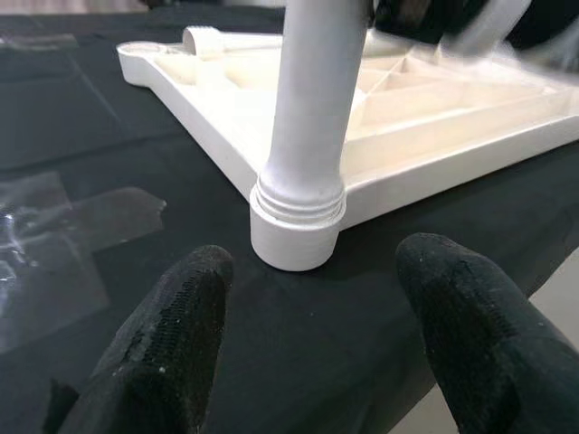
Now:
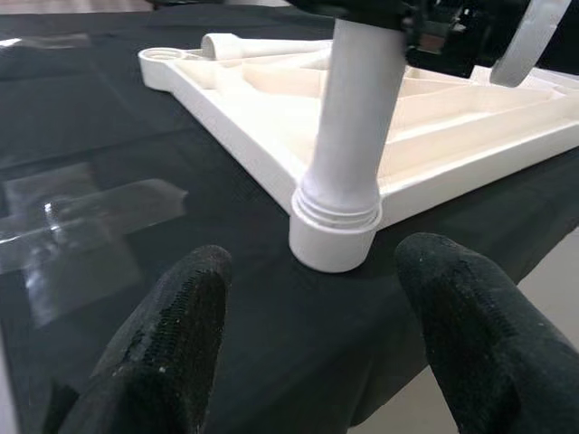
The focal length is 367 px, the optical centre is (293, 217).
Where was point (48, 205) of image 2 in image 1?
[10, 219]
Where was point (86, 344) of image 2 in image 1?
[36, 383]
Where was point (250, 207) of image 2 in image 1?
[233, 218]
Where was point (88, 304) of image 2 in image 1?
[44, 334]
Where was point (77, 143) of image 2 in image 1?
[51, 149]
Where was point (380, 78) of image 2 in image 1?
moved
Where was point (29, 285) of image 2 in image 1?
out of view
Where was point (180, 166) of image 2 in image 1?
[160, 174]
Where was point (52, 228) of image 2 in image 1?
[13, 245]
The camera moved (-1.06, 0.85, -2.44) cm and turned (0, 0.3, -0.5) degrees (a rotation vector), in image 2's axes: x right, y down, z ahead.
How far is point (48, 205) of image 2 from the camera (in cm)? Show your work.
Match in image 1: (10, 219)
Lens distortion: small
Without the rotation = (10, 219) rotated by (0, -0.3, 0.5) degrees = (7, 217)
Disparity in x = 7 − 48 = -41 px
Pixels from centre = 7 − 293 = -286 px
Depth = (focal length × move right − pixels from centre × move ahead) ÷ disparity = (367 × (-1.06) − (-286) × (-2.44)) ÷ (-41) = (-389.02 − 697.84) ÷ (-41) = -1086.86 ÷ (-41) = 26.5 cm
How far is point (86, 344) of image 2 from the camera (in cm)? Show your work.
Match in image 1: (36, 383)
Lens distortion: small
Without the rotation = (36, 383) rotated by (0, -0.3, 0.5) degrees = (32, 381)
Disparity in x = 32 − 86 = -54 px
Pixels from centre = 32 − 293 = -261 px
Depth = (focal length × move right − pixels from centre × move ahead) ÷ disparity = (367 × (-1.06) − (-261) × (-2.44)) ÷ (-54) = (-389.02 − 636.84) ÷ (-54) = -1025.86 ÷ (-54) = 19.0 cm
